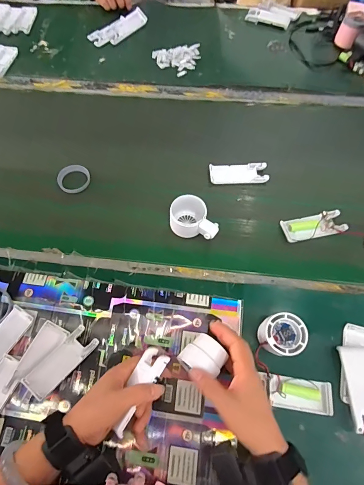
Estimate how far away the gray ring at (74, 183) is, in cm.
59.8
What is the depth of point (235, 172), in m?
0.587
